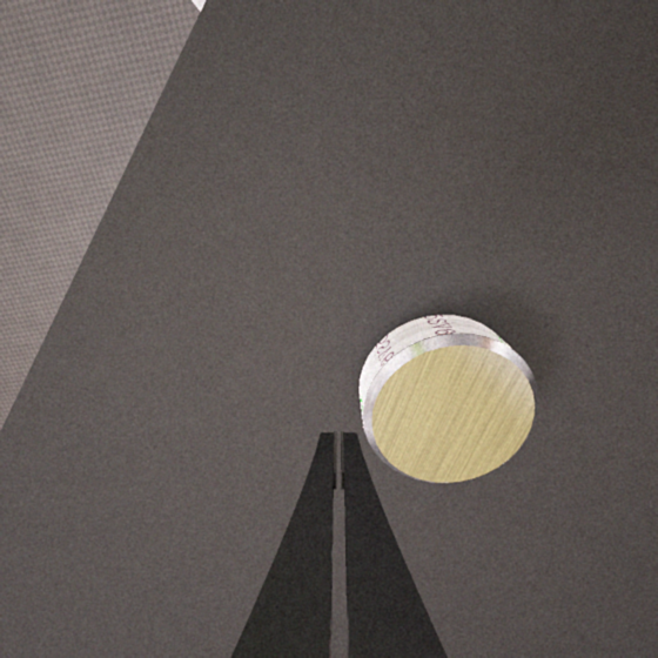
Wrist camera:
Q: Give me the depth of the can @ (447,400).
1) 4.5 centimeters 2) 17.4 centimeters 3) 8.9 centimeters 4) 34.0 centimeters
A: 2) 17.4 centimeters
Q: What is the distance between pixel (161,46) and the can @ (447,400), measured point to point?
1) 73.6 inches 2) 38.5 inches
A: 2) 38.5 inches
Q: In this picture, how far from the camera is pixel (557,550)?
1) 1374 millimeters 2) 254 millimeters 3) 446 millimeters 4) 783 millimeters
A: 2) 254 millimeters
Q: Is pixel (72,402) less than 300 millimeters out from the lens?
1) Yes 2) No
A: 1) Yes
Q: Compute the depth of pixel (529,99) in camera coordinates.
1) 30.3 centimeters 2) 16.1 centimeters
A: 2) 16.1 centimeters
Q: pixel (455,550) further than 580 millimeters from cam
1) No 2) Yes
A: 1) No
